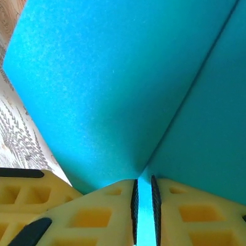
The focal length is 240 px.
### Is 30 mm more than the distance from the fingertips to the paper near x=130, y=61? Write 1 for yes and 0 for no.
0

